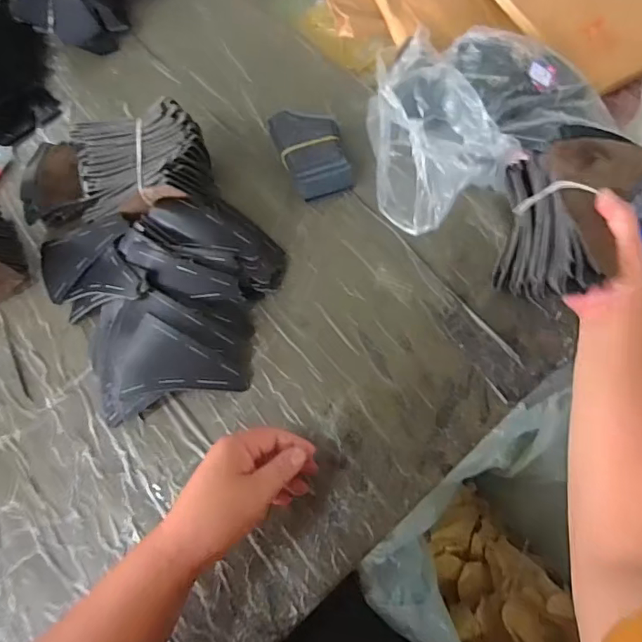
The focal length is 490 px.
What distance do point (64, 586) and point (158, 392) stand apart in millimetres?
175

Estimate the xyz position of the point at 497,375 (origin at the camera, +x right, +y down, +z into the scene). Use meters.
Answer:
(0.173, 0.047, 0.503)

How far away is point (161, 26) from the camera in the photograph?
2.276 ft

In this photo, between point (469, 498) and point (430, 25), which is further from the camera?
point (469, 498)

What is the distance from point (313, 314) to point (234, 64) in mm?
397

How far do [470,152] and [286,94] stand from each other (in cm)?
31.6

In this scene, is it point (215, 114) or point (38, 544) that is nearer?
point (38, 544)

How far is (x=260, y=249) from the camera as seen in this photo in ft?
1.760

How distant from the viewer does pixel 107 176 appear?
21.41 inches

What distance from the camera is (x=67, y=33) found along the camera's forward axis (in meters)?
0.661

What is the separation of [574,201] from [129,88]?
1.941 feet

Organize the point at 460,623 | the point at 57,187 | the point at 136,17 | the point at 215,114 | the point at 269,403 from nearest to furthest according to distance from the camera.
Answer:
the point at 269,403, the point at 57,187, the point at 215,114, the point at 136,17, the point at 460,623

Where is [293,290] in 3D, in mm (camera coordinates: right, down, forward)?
(-31, -40, 547)

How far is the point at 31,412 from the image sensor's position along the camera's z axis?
1.690ft

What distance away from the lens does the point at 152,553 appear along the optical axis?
0.366m

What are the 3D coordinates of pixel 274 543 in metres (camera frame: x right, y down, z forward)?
(-0.041, 0.186, 0.461)

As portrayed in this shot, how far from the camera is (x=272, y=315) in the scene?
537mm

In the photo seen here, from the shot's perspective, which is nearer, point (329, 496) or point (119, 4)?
point (329, 496)

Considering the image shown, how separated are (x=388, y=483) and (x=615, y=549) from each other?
174 mm

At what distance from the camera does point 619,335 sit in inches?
16.65

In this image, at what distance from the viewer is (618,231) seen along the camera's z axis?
0.419m

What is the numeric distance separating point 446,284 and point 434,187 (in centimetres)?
11.6

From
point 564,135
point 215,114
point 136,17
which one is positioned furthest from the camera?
point 136,17
